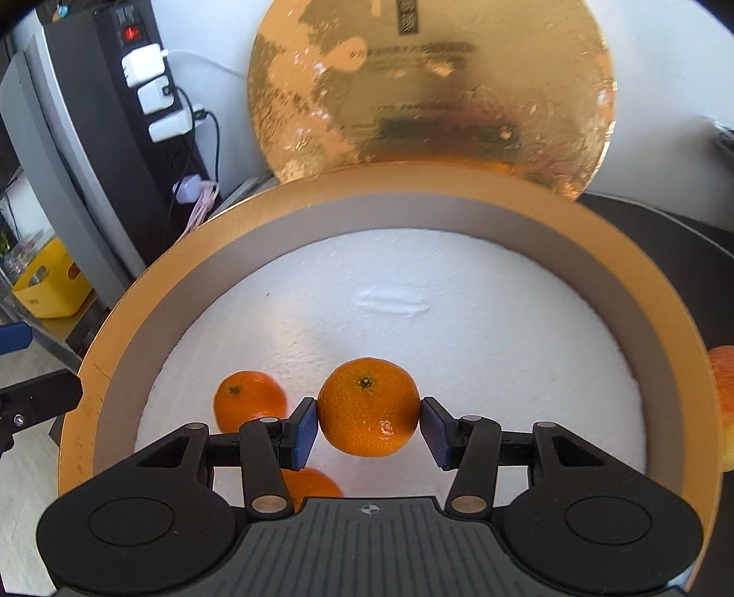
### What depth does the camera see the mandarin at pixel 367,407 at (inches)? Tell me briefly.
4.7 inches.

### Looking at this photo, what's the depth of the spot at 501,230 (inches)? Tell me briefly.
Close to 9.7 inches.

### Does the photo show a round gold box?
yes

